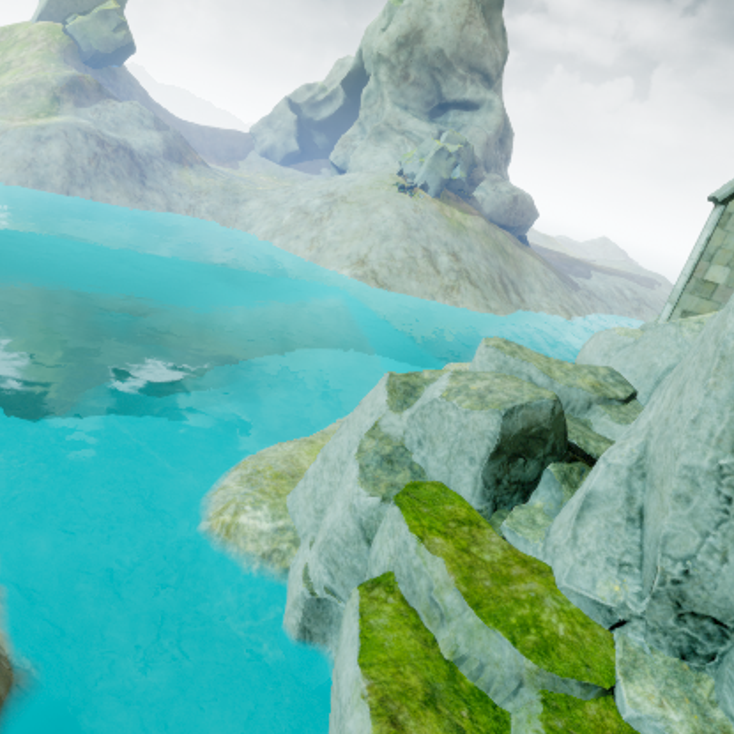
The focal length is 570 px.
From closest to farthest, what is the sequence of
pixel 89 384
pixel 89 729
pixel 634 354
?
pixel 89 729
pixel 634 354
pixel 89 384

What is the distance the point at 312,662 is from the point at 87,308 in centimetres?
2702

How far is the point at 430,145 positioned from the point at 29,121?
31559mm

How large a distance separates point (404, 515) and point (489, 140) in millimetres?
51703

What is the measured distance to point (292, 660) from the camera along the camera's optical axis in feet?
32.7

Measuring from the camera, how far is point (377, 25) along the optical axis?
193ft

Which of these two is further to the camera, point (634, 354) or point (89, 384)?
point (89, 384)

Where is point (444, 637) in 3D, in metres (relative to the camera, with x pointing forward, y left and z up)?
(7.46, -0.90, -3.30)

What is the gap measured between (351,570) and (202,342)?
83.4 ft

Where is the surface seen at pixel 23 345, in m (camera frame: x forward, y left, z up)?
(28.34, 18.55, 1.15)

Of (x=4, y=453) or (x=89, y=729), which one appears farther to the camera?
(x=4, y=453)

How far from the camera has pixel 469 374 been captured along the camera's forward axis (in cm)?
1044

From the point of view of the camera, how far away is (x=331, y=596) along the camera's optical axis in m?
9.71

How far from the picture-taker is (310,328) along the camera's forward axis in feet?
116

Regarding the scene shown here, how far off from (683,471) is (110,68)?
69967 mm

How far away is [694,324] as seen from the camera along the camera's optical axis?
1294cm

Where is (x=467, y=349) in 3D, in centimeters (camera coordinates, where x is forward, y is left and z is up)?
(3940, -653, 135)

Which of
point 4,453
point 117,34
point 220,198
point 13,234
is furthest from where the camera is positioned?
point 117,34

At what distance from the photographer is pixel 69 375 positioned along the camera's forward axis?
1066 inches

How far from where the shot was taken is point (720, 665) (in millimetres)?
7048

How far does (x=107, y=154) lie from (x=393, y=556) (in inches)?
1621

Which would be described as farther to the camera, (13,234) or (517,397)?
(13,234)

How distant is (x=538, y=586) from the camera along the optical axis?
7.71m
